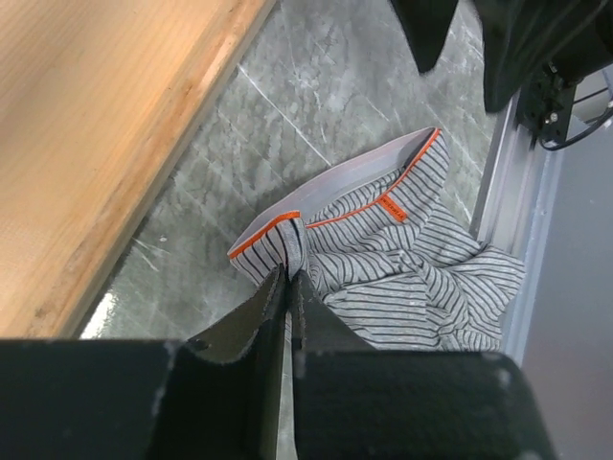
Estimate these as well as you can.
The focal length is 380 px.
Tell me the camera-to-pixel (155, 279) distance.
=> 26.2 cm.
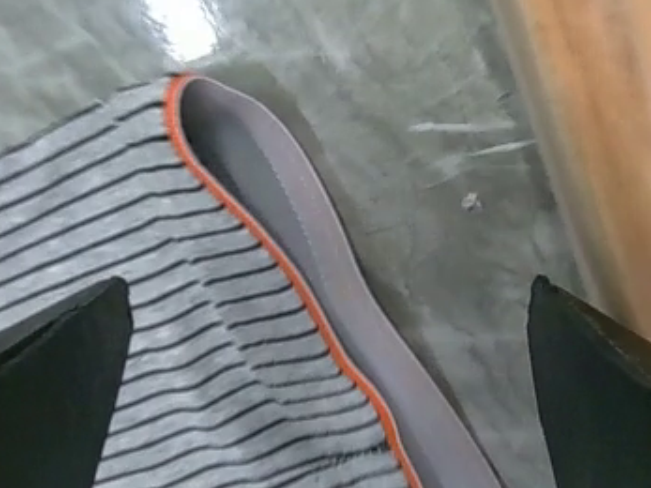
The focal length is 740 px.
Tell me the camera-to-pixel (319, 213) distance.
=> 18.1 cm.
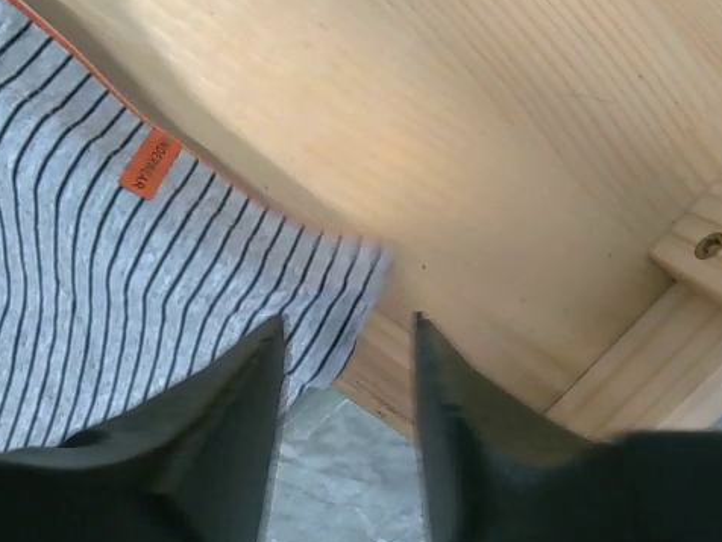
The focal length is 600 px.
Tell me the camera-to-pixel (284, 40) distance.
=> 19.2 cm.
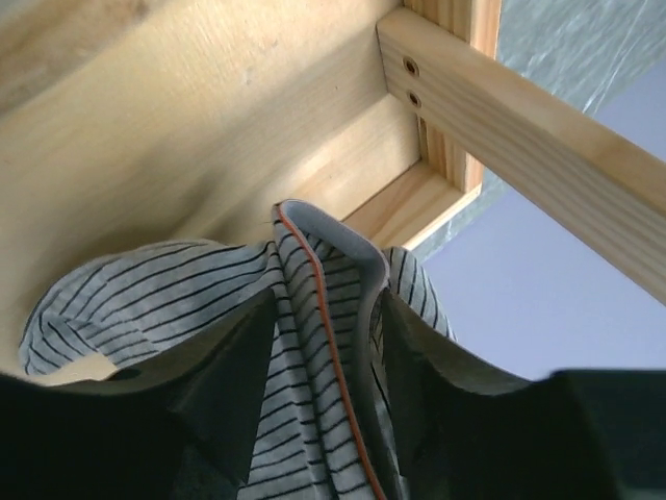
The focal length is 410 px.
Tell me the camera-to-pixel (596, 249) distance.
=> 16.8 cm.
